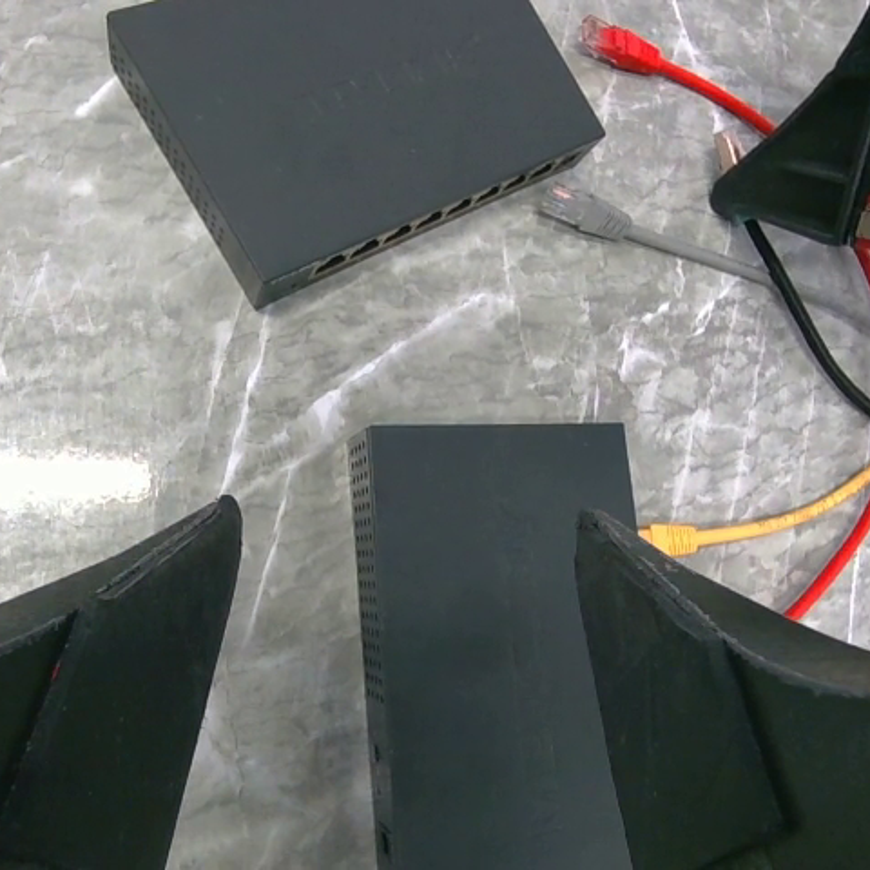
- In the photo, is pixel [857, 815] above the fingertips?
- No.
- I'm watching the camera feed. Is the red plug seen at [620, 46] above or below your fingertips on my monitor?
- Above.
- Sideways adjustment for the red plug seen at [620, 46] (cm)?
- Right: 8.6 centimetres.
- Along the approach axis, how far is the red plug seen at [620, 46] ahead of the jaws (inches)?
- 10.1 inches.
